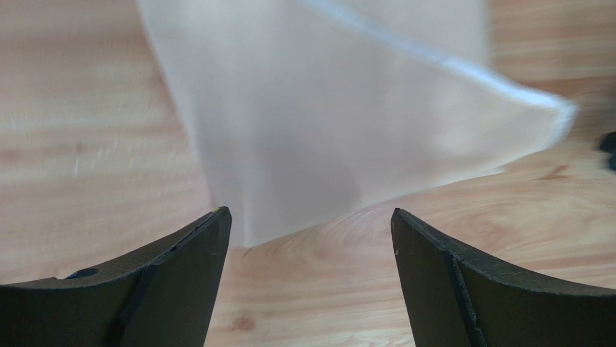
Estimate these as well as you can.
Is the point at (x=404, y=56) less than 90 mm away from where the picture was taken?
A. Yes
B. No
B.
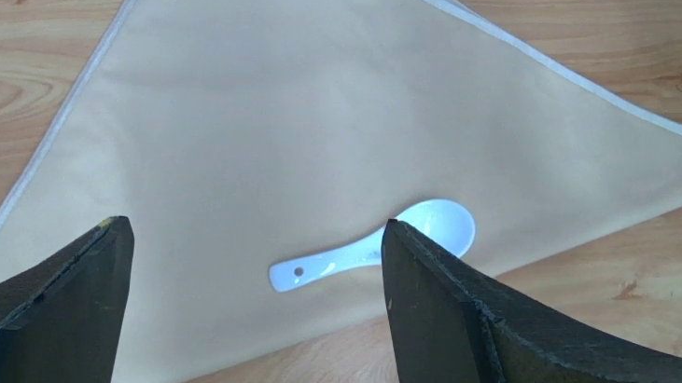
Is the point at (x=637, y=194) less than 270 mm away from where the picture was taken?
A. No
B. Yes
A.
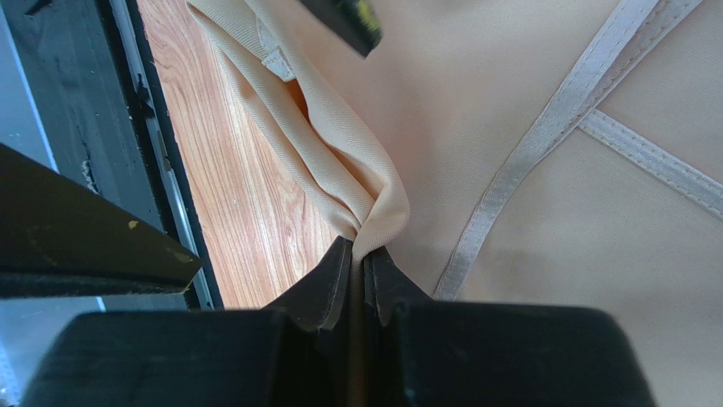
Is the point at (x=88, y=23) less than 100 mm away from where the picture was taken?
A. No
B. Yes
A.
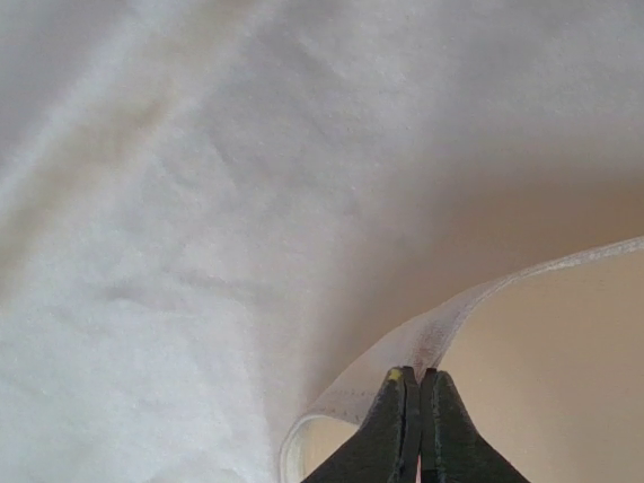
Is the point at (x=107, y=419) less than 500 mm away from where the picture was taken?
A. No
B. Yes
B.
